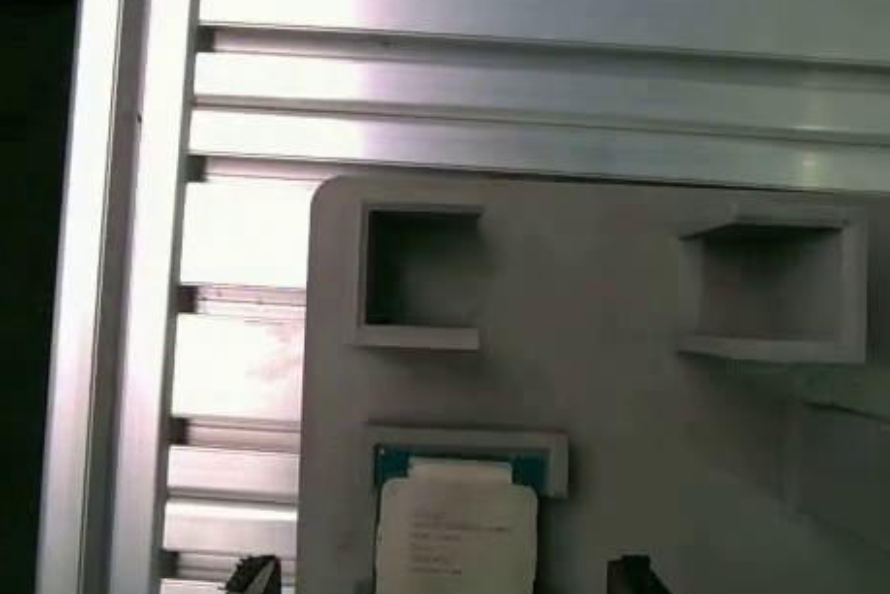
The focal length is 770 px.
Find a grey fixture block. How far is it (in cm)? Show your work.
Location: (772, 270)
Edges: (685, 283), (865, 283)
Apparent span = 865 − 685 = 180 px
Actual span ≈ 4.9 cm
Depth = focal length × actual span ÷ apparent span = 770 × 4.9 ÷ 180 = 21.0 cm
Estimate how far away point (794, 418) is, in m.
0.22
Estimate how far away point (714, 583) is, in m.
0.22
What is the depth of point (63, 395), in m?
0.23
